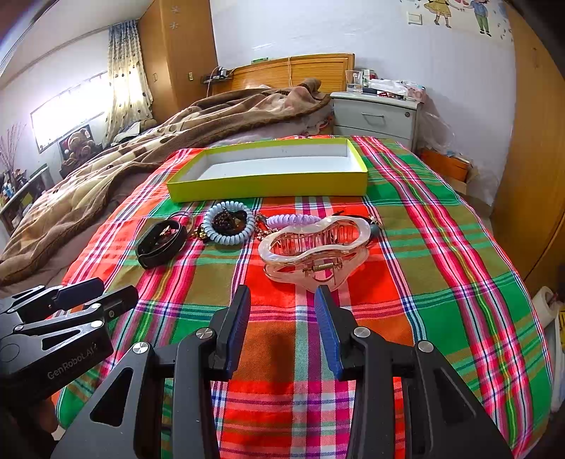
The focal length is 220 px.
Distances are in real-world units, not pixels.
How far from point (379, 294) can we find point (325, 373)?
0.248 feet

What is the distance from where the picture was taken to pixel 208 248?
21.7 centimetres

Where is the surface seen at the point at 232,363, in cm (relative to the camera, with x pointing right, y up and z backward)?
(-1.8, -4.7, -7.0)

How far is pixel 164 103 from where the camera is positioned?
170.5cm

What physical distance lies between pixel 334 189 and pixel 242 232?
12.7 cm

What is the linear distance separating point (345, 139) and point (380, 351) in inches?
14.39

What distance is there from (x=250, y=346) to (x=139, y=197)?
35.0 cm

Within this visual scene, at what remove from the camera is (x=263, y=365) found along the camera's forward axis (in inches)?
4.78

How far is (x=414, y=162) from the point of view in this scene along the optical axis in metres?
0.331

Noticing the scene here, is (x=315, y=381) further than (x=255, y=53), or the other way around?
(x=255, y=53)

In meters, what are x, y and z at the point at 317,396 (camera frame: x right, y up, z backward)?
(0.022, -0.096, -0.104)

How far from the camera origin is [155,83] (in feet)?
5.309

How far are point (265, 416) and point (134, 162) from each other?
657mm

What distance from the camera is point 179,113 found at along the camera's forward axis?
117.8 centimetres

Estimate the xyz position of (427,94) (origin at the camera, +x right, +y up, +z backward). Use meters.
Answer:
(0.848, 0.828, -0.838)

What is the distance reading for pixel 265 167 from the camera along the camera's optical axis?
35.3cm

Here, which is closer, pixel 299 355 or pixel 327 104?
pixel 299 355

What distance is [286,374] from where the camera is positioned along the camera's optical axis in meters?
0.116

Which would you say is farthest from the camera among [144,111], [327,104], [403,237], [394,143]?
[144,111]

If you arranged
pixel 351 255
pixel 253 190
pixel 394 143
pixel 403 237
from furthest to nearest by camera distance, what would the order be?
1. pixel 394 143
2. pixel 253 190
3. pixel 403 237
4. pixel 351 255

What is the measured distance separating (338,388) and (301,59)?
1666 millimetres

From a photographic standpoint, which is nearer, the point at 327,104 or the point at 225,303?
the point at 225,303

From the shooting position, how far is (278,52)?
4.147 feet
